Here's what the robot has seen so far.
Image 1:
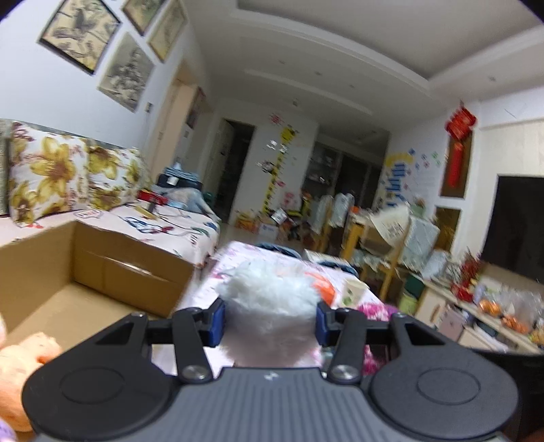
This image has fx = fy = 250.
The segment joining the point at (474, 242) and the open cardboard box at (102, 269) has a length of 1.8 m.
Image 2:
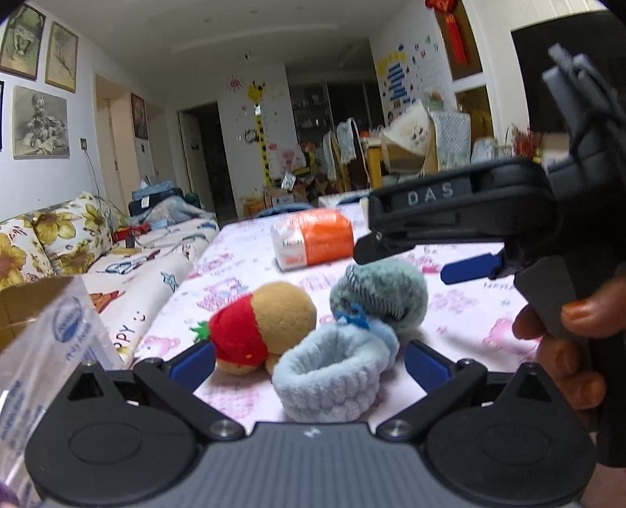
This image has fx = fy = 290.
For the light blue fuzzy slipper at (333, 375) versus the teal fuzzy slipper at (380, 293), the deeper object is the teal fuzzy slipper.
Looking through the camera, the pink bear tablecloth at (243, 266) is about 0.4 m away.
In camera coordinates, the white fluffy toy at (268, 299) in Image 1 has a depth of 0.1 m.
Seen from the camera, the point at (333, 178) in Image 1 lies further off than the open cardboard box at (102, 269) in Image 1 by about 3.7 m.
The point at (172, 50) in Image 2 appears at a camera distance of 1.8 m.
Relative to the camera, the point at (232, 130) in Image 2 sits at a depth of 3.1 m.
